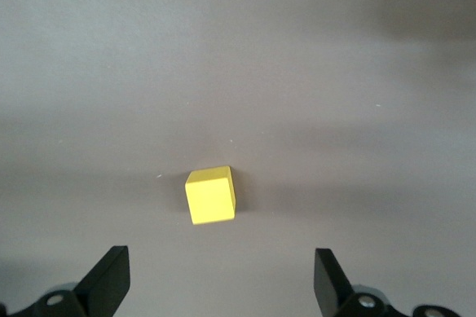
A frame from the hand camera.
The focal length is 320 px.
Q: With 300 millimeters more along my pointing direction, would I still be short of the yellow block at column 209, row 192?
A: no
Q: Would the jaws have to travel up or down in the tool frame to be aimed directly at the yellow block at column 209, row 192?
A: down
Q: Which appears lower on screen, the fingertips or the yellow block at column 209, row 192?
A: the fingertips
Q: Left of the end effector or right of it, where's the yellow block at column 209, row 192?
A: left
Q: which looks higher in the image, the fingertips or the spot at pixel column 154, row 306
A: the fingertips
